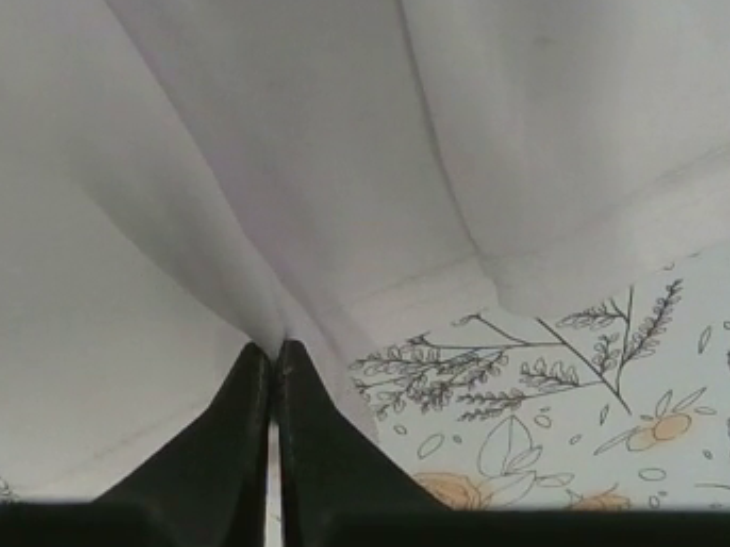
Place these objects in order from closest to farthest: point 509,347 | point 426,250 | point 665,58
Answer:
point 665,58 < point 426,250 < point 509,347

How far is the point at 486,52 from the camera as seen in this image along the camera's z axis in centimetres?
13.7

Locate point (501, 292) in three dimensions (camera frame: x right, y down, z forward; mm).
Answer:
(28, 4, 178)

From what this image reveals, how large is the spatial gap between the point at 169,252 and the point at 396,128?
4.7 cm

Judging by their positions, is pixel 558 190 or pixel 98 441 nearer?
pixel 558 190

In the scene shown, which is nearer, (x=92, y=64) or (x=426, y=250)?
(x=92, y=64)

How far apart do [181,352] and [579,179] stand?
8.5 centimetres

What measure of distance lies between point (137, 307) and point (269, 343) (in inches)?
1.08

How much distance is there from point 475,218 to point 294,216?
35 mm

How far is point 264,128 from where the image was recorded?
140 mm

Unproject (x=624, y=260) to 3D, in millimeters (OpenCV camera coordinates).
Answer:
(51, -3, 172)

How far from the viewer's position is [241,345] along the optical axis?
17.3cm

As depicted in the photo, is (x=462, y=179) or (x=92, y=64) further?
(x=462, y=179)

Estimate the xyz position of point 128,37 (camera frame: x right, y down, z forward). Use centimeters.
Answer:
(-3.6, -3.6, 12.4)

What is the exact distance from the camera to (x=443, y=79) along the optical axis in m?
0.139

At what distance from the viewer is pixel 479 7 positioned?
13.2 centimetres

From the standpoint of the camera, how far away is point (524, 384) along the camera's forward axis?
202mm

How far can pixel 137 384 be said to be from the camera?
0.175 meters

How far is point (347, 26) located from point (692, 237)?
8.6cm

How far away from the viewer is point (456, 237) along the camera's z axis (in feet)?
0.544

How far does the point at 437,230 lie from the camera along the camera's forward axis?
0.164 m

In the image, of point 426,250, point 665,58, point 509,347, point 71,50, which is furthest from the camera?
point 509,347

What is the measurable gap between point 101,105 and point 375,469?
0.246 feet
